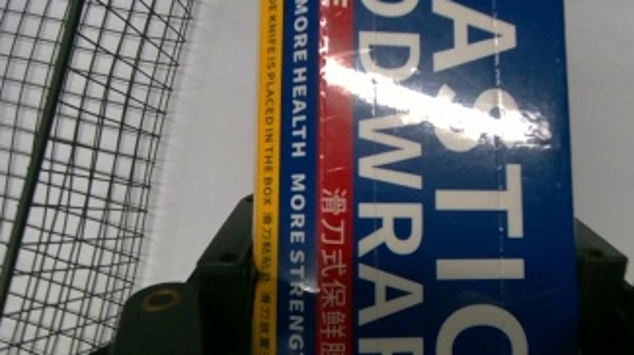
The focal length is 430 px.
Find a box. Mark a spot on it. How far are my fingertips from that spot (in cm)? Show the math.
Where the fingertips would meet: pixel (389, 211), depth ≈ 11.2 cm
Box: pixel (416, 309), depth ≈ 7.0 cm
Ahead = object depth − fingertip depth = 7.0 − 11.2 = -4.2 cm
Right of the fingertips ≈ 0.1 cm
Down from the fingertips ≈ 1.4 cm
Straight-line distance = √(ahead² + right² + down²) = √((-4.2)² + 0.1² + 1.4²) = 4.4 cm
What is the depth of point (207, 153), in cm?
22.5
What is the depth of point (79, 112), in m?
0.228
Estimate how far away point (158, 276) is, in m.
0.223
